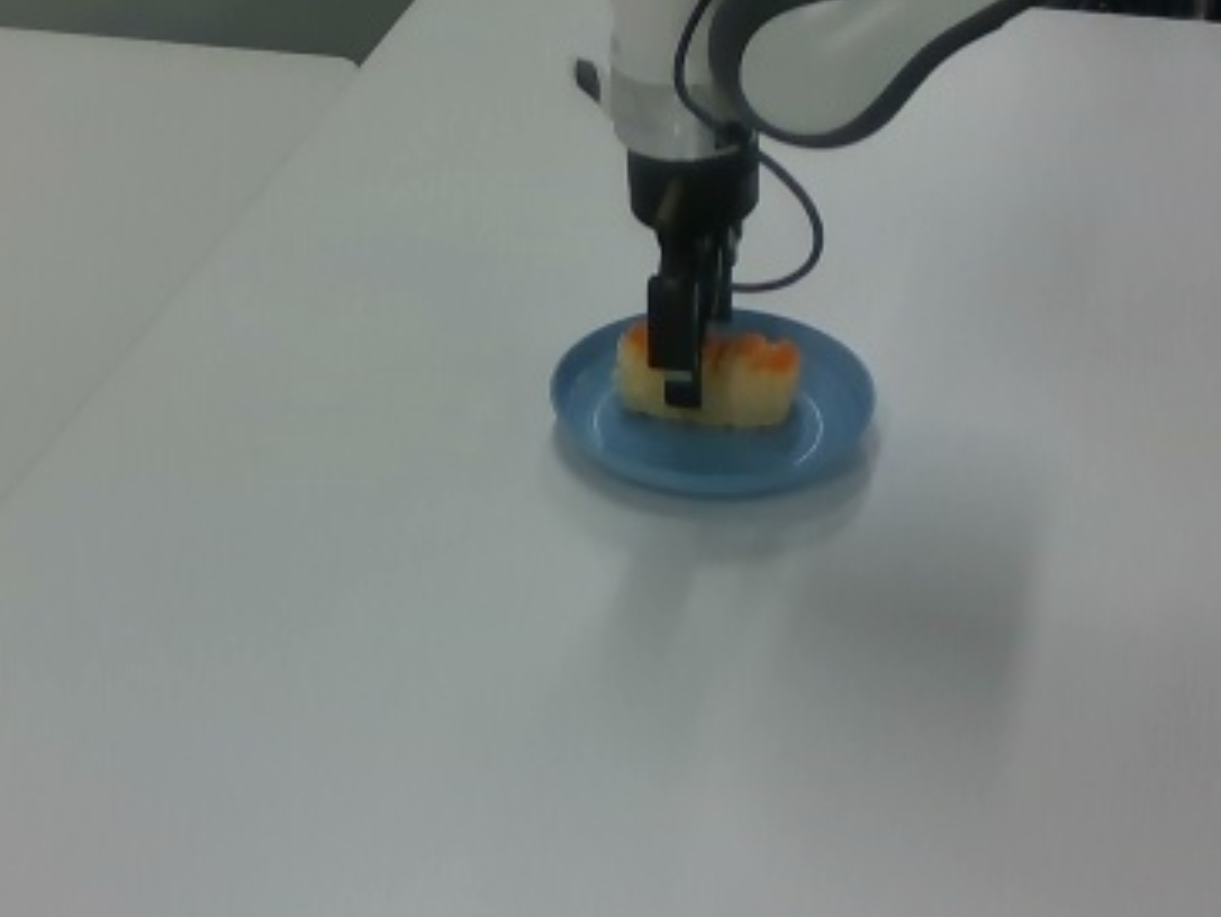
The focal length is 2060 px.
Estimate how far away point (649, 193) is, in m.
1.175
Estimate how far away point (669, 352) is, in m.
1.203
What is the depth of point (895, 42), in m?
0.970
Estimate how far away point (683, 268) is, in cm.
118.7
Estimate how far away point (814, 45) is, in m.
0.977
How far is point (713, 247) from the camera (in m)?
1.211
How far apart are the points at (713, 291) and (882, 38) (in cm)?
25.6
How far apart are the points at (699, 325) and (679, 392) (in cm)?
4.5
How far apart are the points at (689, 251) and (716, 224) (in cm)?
2.2
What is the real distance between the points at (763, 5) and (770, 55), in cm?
2.4
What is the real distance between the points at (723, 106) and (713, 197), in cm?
6.1
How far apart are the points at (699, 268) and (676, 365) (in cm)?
5.8
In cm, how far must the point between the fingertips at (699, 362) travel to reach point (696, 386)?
5.3
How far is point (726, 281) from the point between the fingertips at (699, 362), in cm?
5.5
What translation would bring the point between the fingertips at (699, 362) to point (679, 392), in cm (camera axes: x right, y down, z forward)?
-2.1, 2.2, -5.0
